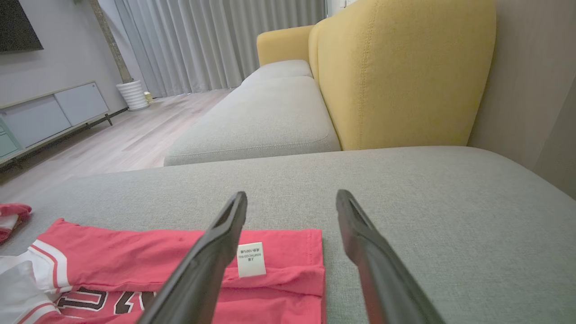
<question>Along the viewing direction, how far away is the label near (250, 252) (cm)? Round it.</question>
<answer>21 cm</answer>
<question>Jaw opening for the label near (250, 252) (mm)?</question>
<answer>25 mm</answer>
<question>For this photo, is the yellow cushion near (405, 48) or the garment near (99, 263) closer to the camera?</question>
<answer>the garment</answer>
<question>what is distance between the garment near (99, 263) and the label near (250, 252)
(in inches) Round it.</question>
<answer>7 in</answer>
